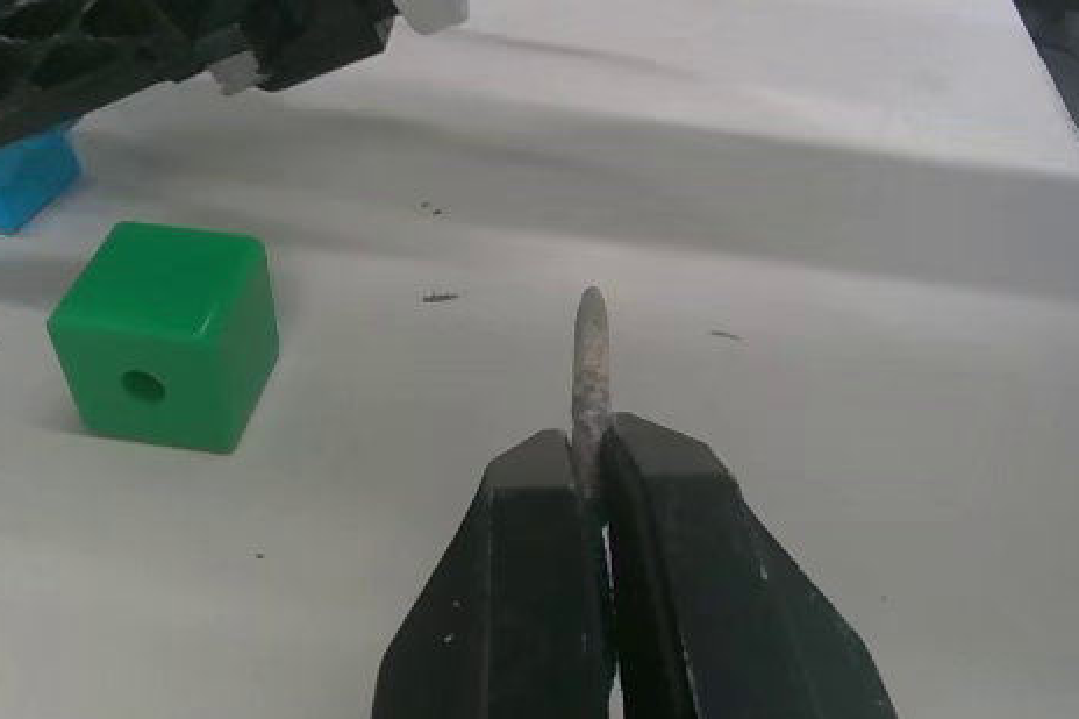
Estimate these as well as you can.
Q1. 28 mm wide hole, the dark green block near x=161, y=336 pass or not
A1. No

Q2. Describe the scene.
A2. A black gripper holds a thin greyish object over a white surface marked with a few dark specks. A green cube with a hole in its side sits on the left, with part of a blue object behind it. A dark piece of equipment reaches in at the top left.

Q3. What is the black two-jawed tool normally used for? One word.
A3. Gripping

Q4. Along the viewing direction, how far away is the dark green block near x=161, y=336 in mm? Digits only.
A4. 150

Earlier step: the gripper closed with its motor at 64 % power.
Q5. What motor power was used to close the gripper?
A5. The gripper closed at 64 % motor power.

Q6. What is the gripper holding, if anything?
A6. The gripper is holding a thin, greyish object with a rounded tip between its jaws.

